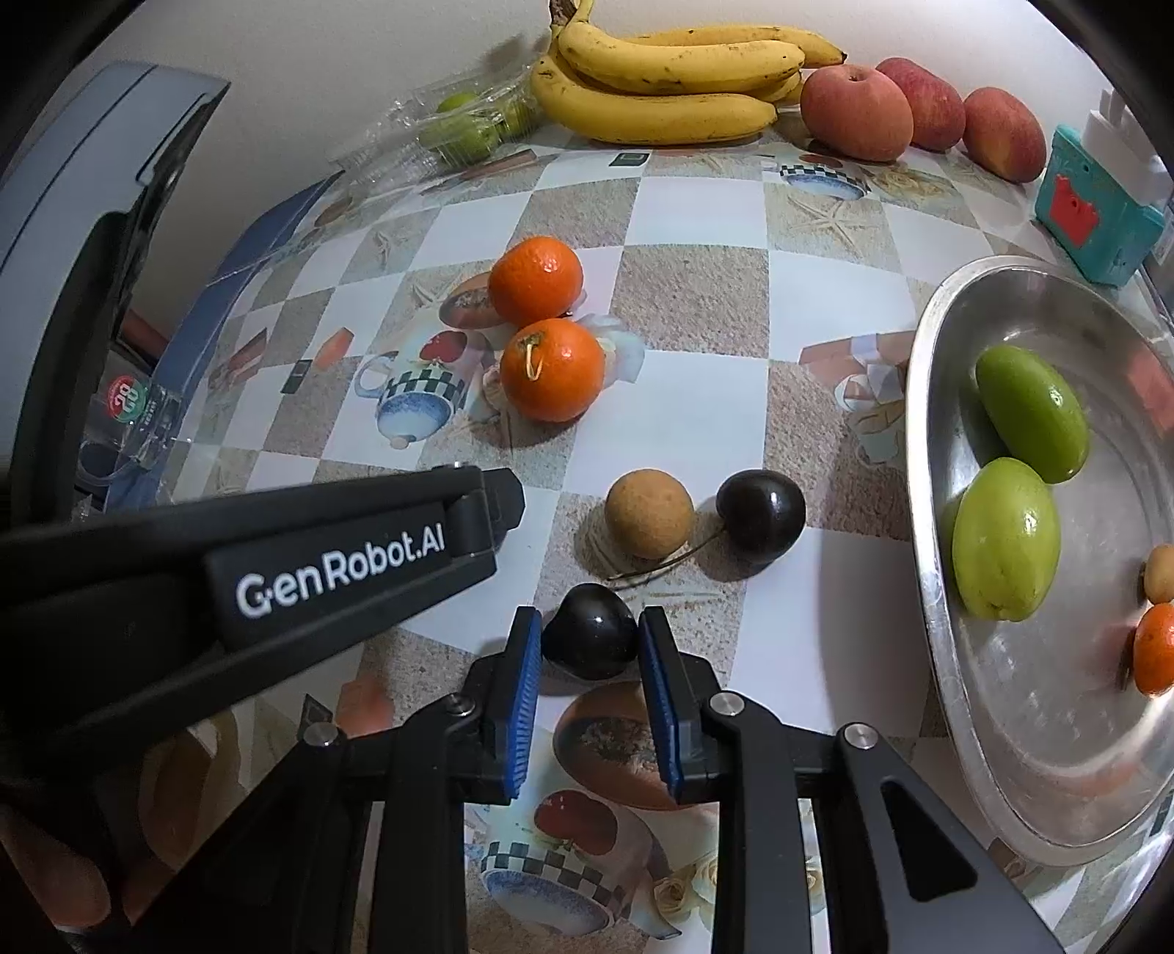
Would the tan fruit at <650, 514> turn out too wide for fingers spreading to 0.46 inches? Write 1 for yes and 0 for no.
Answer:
1
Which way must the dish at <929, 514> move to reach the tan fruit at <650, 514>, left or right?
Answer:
left
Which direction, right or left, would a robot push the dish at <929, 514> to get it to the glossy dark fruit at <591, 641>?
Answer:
left
